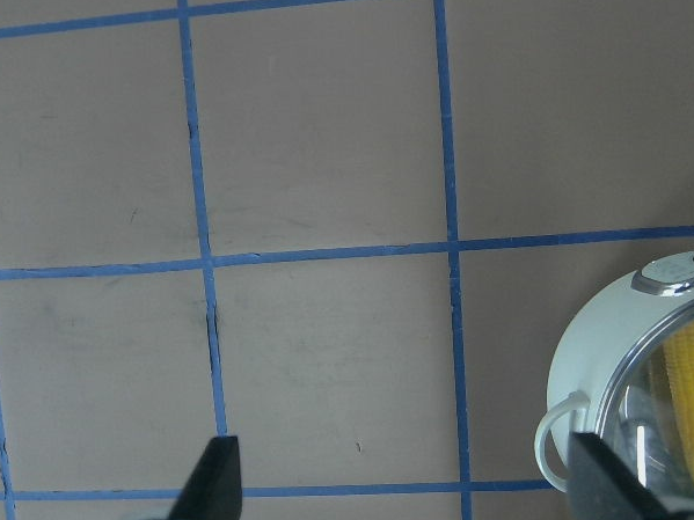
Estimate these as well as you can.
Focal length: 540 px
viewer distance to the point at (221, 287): 53.3 cm
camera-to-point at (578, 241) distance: 49.3 cm
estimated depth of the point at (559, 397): 44.2 cm
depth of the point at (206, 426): 55.0 cm
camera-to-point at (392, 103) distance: 49.7 cm
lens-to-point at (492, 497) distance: 52.6 cm
